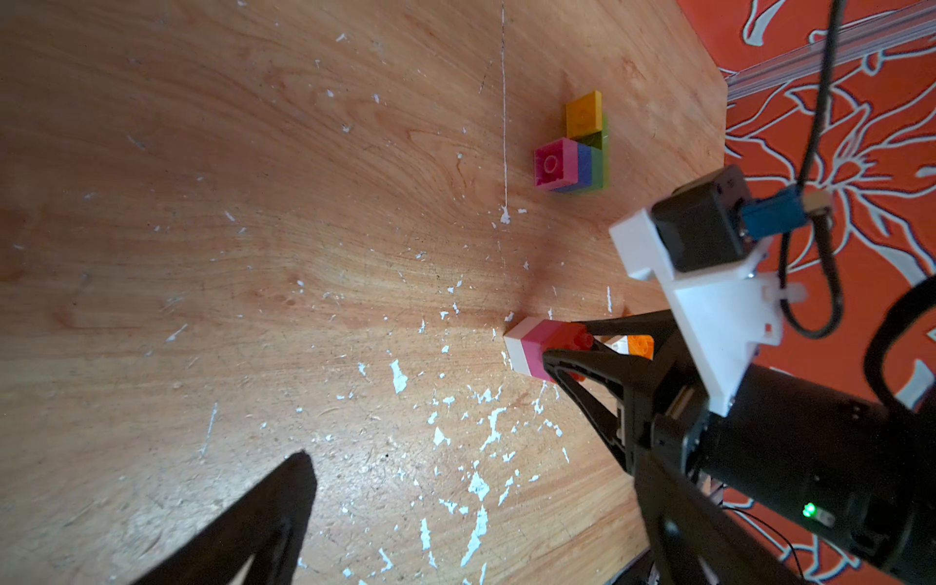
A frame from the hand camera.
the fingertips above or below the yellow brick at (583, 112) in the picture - below
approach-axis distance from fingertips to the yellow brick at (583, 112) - 26.9cm
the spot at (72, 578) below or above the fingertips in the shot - below
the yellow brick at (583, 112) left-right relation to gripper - right
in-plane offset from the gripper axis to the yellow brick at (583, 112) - 10.0cm to the right, 8.3cm up
